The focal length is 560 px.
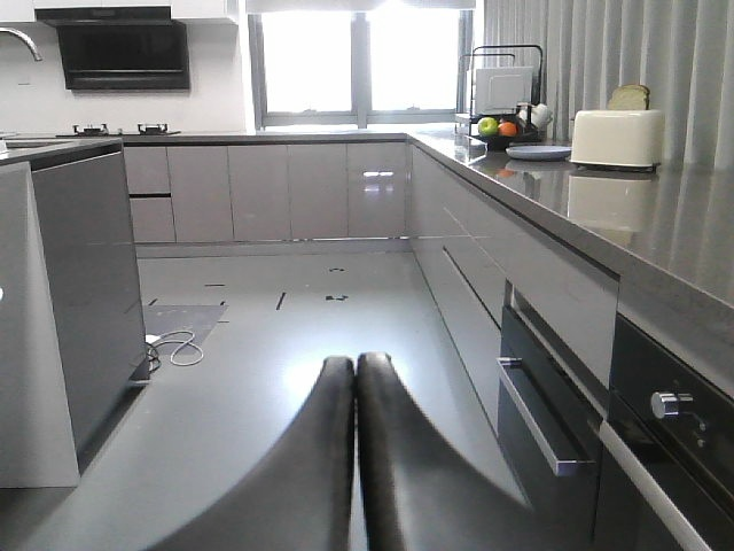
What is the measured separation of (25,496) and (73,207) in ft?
2.640

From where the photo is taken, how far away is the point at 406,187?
3892 millimetres

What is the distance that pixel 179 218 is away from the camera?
3.993 meters

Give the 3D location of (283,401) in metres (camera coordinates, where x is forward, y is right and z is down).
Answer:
(2.015, -0.247, 0.537)

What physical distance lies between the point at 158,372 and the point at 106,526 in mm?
881

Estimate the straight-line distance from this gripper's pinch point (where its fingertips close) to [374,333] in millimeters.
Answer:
2492

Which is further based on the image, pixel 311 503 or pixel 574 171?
pixel 574 171

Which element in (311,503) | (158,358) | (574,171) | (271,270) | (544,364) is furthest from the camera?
(271,270)

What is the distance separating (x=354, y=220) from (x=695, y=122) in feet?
8.255

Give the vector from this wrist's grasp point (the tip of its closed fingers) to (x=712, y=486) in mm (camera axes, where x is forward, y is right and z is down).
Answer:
(490, 385, 223)

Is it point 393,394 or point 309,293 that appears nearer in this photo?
point 393,394

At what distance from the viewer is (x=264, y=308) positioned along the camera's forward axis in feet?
9.733

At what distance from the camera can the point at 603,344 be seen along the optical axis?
0.867 metres

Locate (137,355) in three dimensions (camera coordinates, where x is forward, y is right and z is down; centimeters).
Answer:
(210.7, -80.0, 39.0)

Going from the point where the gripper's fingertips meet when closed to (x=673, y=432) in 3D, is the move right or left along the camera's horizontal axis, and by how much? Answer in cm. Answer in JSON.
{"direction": "right", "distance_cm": 38.1}

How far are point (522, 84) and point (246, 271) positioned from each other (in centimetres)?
197.4

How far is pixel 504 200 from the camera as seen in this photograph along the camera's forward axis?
4.525ft

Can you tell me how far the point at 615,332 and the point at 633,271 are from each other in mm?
117

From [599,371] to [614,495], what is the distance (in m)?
0.181

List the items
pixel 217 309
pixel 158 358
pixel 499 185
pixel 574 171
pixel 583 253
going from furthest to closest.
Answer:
pixel 217 309
pixel 158 358
pixel 574 171
pixel 499 185
pixel 583 253

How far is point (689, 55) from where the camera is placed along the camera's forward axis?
1715 millimetres

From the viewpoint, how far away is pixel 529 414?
121.7 cm

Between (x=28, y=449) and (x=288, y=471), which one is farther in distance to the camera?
(x=28, y=449)

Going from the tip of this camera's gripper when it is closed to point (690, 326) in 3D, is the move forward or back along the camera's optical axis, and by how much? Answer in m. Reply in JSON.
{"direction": "forward", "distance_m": 0.521}

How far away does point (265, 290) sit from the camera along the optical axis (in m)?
3.247

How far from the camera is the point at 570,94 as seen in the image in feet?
8.516

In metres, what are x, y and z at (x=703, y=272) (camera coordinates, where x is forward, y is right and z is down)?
(0.672, 0.411, 0.027)
